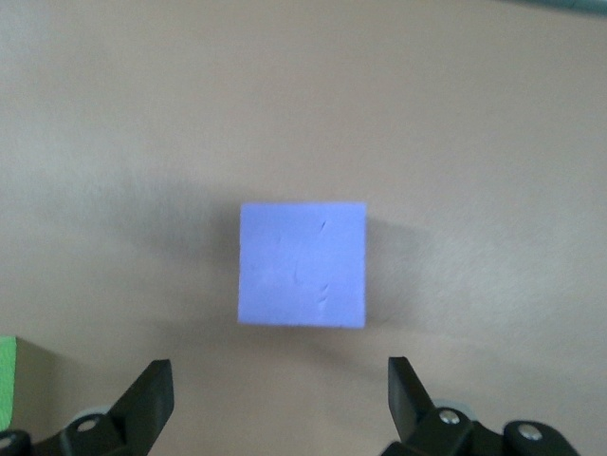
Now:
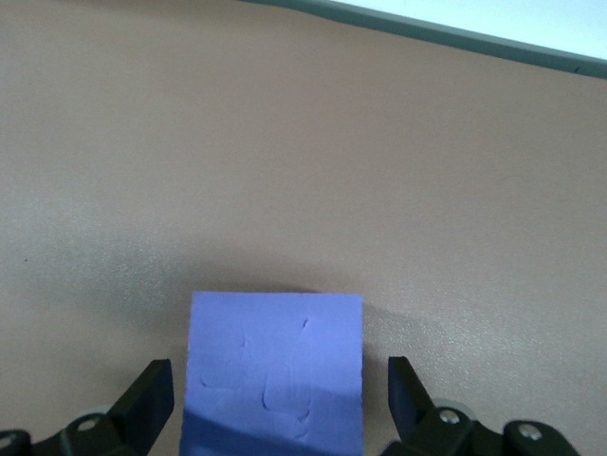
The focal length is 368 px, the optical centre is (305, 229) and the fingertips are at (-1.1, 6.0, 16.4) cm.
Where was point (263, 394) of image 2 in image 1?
[295, 272]
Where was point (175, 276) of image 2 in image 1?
[219, 198]
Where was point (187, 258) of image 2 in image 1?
[227, 184]
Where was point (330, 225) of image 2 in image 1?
[342, 154]
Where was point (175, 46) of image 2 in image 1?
out of view
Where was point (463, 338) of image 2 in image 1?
[448, 243]
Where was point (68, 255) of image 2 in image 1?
[131, 186]
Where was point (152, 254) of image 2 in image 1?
[199, 180]
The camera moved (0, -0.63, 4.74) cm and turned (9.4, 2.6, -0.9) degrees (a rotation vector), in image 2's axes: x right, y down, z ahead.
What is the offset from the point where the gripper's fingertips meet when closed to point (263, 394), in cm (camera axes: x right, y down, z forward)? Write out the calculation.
In image 1: (295, 272)
Lens distortion: small
Without the rotation = (295, 272) rotated by (-9.4, -2.6, 0.9) degrees = (276, 335)
Shift in y = 335 - 394 = -59 px
Pixels from centre = 335 - 229 = 106 px
Depth = (focal length · move down - pixels from centre · move ahead) / shift = (368 · (-0.63) - 106 · 4.74) / (-59) = (-231.84 - 502.44) / (-59) = -734.28 / (-59) = 12.4 cm
Right of the camera = (x - centre x) · depth / focal length = (263 - 305) · 12.4 / 368 = -1.4 cm
Down from the camera = (y - centre y) · depth / focal length = (394 - 229) · 12.4 / 368 = 5.6 cm
Offset = (right, down, depth) - fingertips = (-1.4, 5.6, 12.4) - (-1.1, 6.0, 16.4) = (-0.3, -0.4, -4.0) cm
Is that point where the fingertips would close? maybe
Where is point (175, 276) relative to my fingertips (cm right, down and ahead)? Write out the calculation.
In image 1: (219, 198)
Lens distortion: small
Without the rotation = (219, 198) rotated by (-9.4, -2.6, 0.9) degrees = (201, 257)
Shift in x = 201 - 175 = 26 px
Pixels from centre = 201 - 305 = -104 px
Depth = (focal length · move right - pixels from centre · move ahead) / shift = (368 · 0 - (-104) · 4.74) / 26 = (0 - (-492.96)) / 26 = 492.96 / 26 = 19.0 cm
Right of the camera = (x - centre x) · depth / focal length = (175 - 305) · 19.0 / 368 = -6.7 cm
Down from the camera = (y - centre y) · depth / focal length = (276 - 229) · 19.0 / 368 = 2.4 cm
Offset = (right, down, depth) - fingertips = (-6.7, 2.4, 19.0) - (-1.1, 6.0, 16.4) = (-5.6, -3.6, 2.6) cm
Is that point where the fingertips would close? no
